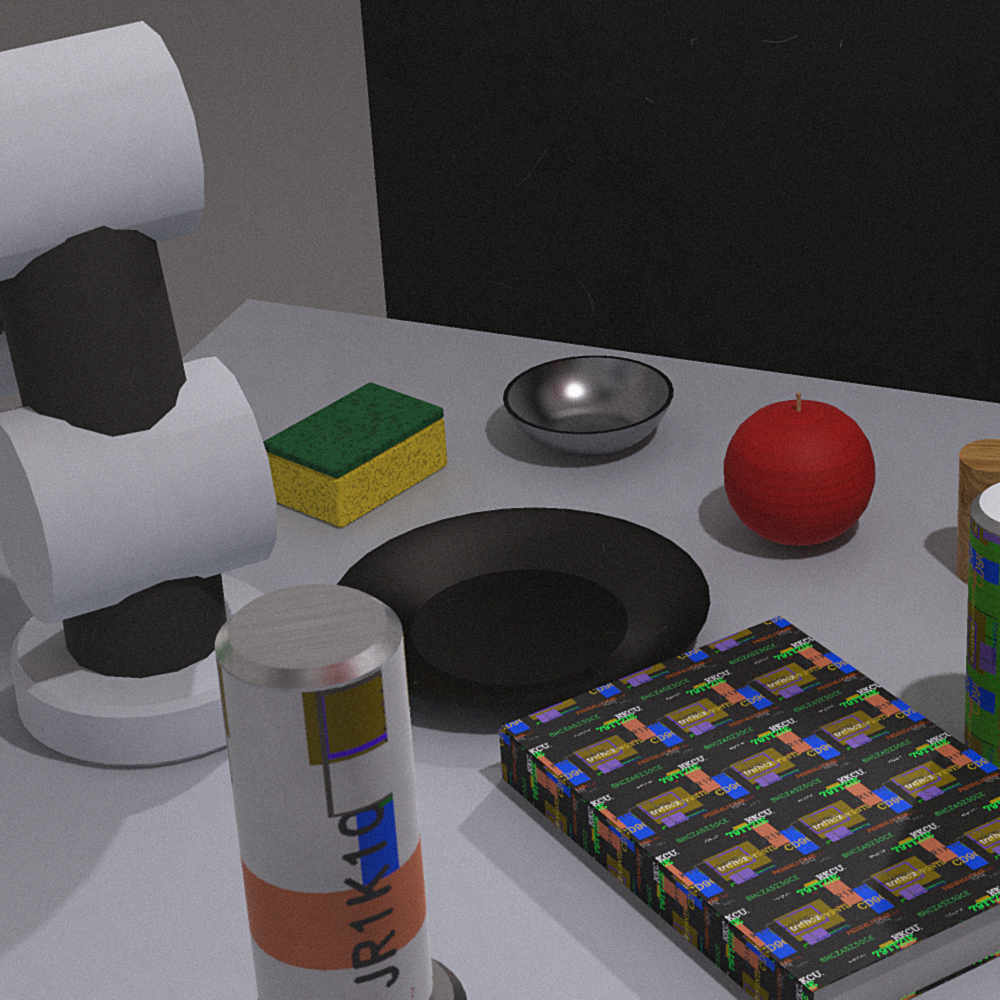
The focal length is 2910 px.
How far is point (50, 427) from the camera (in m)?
1.361
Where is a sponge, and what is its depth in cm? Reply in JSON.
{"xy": [356, 453], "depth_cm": 159.8}
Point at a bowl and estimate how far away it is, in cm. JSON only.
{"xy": [588, 403], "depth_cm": 170.1}
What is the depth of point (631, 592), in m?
1.514
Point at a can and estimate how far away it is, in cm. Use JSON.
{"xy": [325, 795], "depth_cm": 81.5}
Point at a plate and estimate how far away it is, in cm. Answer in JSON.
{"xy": [532, 604], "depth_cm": 151.4}
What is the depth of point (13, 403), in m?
3.791
